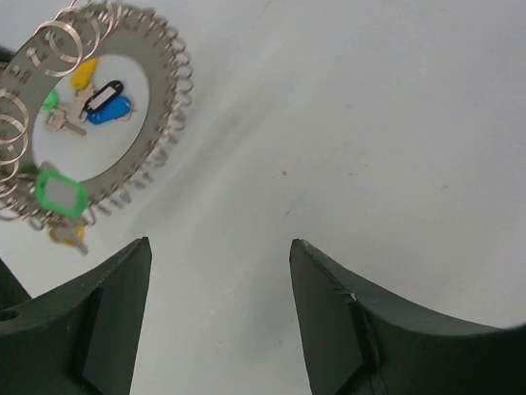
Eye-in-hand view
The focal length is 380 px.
**If this image were spun half a turn, would the gripper appear left of the green-tagged key at pixel (61, 194)?**
yes

**In a depth map from this camera where larger values mean farther, would the blue key at pixel (118, 107) have a smaller value than the green-tagged key at pixel (61, 194)?**
no

**With the camera's rightward direction counted as positive, is the sideways correction the gripper needs to line up with the green-tagged key at pixel (61, 194) negative or positive?**
negative

**If the green-tagged key at pixel (61, 194) and the yellow-tagged key at pixel (80, 78) were lined up directly in front of the lens without changing how far each is from it, which would stay fully visible, the yellow-tagged key at pixel (80, 78) or the green-tagged key at pixel (61, 194)?**
the green-tagged key

**With y measured upward from the image's bottom edge, which of the green-tagged key at pixel (61, 194) or the yellow-tagged key at pixel (80, 78) comes first when sorting by y ascending?**
the green-tagged key

